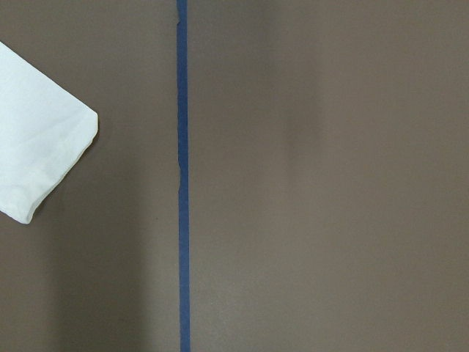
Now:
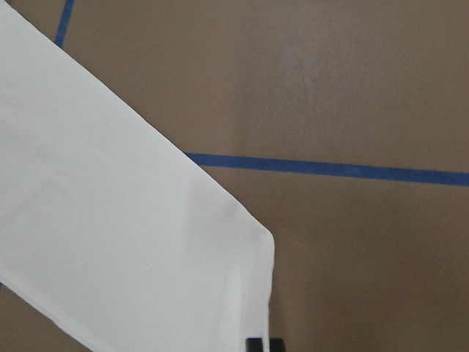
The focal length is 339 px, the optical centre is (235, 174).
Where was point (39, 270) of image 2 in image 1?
out of view
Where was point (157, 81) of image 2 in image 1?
out of view
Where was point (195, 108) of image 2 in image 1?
out of view
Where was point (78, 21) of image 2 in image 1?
out of view
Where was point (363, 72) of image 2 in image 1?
out of view
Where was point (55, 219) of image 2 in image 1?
out of view
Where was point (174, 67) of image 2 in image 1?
out of view
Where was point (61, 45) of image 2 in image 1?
out of view
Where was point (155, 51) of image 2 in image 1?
out of view
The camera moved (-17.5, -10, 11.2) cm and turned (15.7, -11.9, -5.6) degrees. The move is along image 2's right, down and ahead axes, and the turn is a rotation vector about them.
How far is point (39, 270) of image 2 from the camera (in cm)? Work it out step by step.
In image 1: out of view, so can't triangulate
Estimated depth: about 28.3 cm
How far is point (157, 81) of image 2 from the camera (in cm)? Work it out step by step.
In image 1: out of view, so can't triangulate
Estimated depth: about 31.0 cm
